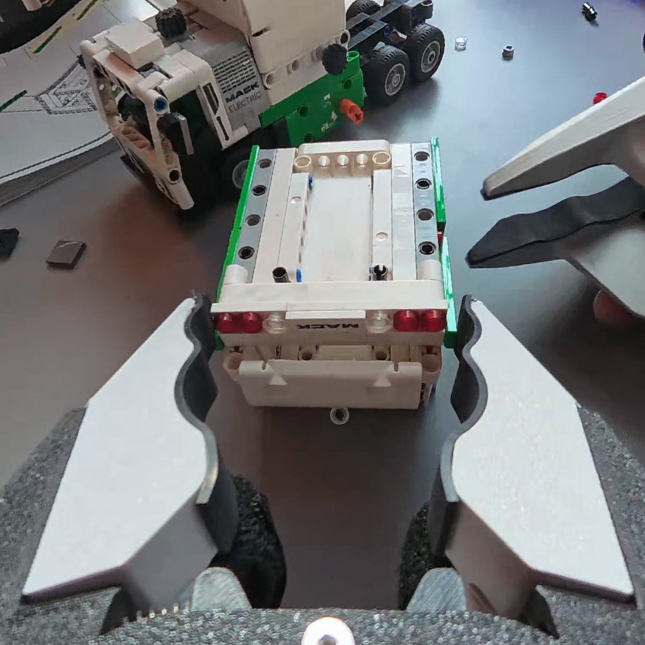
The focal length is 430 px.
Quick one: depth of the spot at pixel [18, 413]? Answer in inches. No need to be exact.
8
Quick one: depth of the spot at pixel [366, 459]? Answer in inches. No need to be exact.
7
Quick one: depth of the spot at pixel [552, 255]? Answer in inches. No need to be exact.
7
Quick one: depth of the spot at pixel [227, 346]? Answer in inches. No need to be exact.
6
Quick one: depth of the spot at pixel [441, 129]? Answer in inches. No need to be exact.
11
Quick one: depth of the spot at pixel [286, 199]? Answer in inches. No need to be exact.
7
